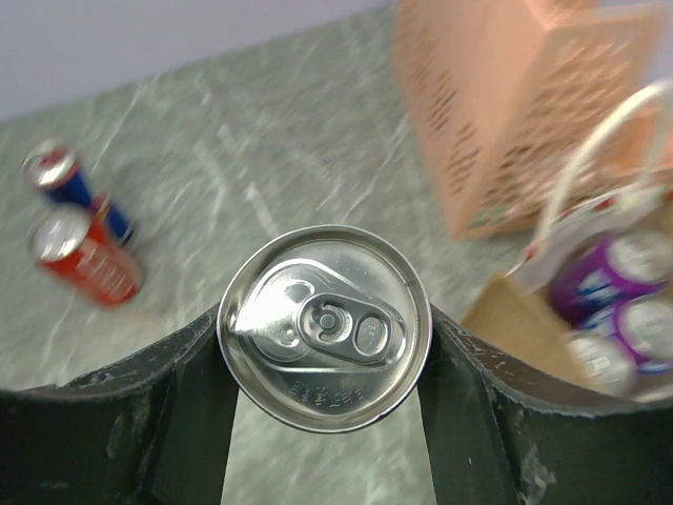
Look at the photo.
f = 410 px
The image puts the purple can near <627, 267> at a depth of fourteen inches.
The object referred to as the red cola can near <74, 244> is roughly five inches long.
